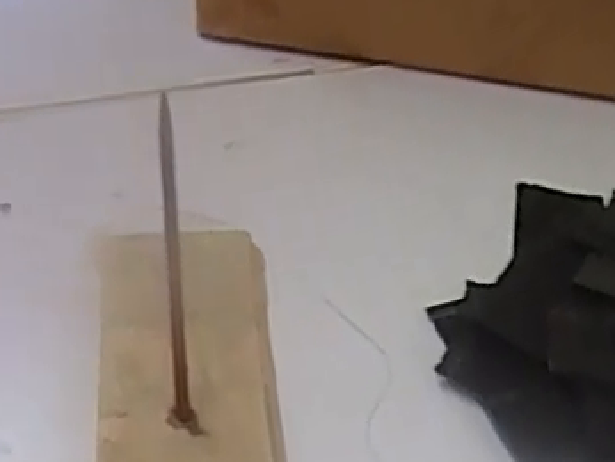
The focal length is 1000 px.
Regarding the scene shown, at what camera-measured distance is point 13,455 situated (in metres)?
0.487

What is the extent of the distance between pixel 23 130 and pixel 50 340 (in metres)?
0.204

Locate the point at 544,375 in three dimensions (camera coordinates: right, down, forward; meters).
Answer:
(0.120, 0.073, 0.507)

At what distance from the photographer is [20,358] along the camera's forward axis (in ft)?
1.752

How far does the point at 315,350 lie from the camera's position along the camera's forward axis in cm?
54.4

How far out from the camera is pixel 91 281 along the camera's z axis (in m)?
0.571

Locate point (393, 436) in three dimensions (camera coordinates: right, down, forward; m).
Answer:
(0.043, 0.101, 0.496)

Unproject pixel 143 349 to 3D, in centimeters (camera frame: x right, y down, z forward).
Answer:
(-8.3, 6.0, 50.8)

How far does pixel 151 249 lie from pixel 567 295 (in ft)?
0.772

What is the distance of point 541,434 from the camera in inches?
19.17

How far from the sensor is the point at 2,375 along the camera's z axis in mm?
525

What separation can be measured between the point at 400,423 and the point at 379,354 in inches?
1.94

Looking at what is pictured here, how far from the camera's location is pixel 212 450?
466 millimetres

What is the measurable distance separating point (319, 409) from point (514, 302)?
0.414ft

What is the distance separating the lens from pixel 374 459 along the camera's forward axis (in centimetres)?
48.8

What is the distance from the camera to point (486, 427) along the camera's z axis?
49.3 cm

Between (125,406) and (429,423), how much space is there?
0.149 m

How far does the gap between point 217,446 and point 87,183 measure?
23.4 centimetres
